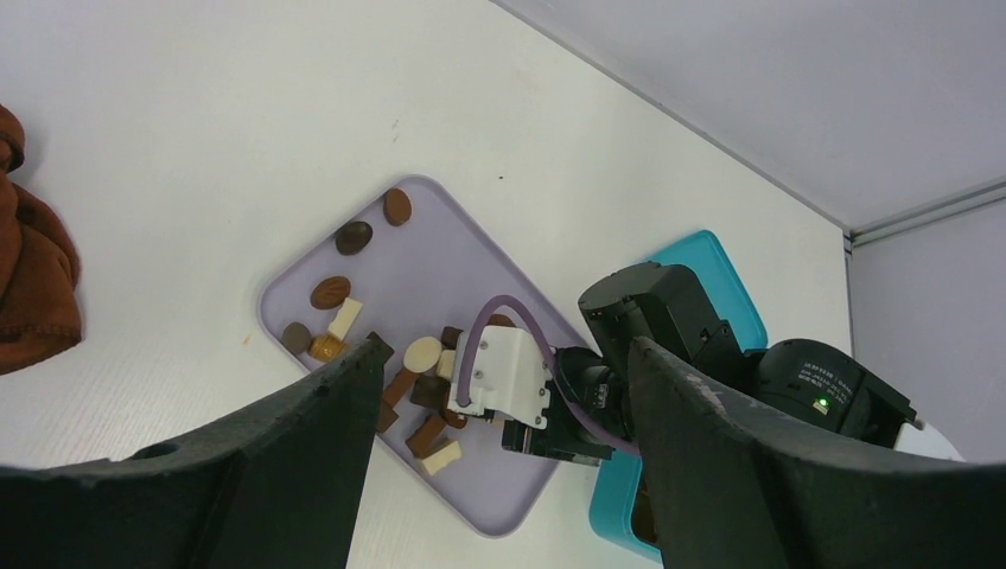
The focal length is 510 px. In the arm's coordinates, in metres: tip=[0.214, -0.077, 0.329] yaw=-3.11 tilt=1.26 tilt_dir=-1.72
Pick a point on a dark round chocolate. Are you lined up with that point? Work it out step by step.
Dark round chocolate: at (354, 234)
Where the gripper would land, going straight down: (323, 424)
Error right in the image ≈ 0.005 m
Error up in the image ≈ 0.162 m
Image right, in the arm's axes = (cos(yaw), sin(yaw)) = (cos(-3.11), sin(-3.11)) = (-1.000, -0.032)
Image up, in the arm's axes = (-sin(yaw), cos(yaw)) = (0.032, -1.000)
Move = error right × image right + error up × image up = 0.005 × (-1.000, -0.032) + 0.162 × (0.032, -1.000) = (0.000, -0.162) m
New position = tip + move = (0.214, -0.077) + (0.000, -0.162) = (0.214, -0.239) m
Length of the move = √(0.000² + (-0.162)²) = 0.162 m
Lined up (within 0.02 m)? 0.162 ≥ 0.02, so no
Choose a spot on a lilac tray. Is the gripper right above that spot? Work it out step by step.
Lilac tray: at (431, 267)
Where the gripper would land, going straight down: (323, 424)
Error right in the image ≈ 0.084 m
Error up in the image ≈ 0.150 m
Image right, in the arm's axes = (cos(yaw), sin(yaw)) = (cos(-3.11), sin(-3.11)) = (-1.000, -0.032)
Image up, in the arm's axes = (-sin(yaw), cos(yaw)) = (0.032, -1.000)
Move = error right × image right + error up × image up = 0.084 × (-1.000, -0.032) + 0.150 × (0.032, -1.000) = (-0.079, -0.153) m
New position = tip + move = (0.214, -0.077) + (-0.079, -0.153) = (0.135, -0.230) m
Length of the move = √((-0.079)² + (-0.153)²) = 0.172 m
Lined up (within 0.02 m)? 0.172 ≥ 0.02, so no
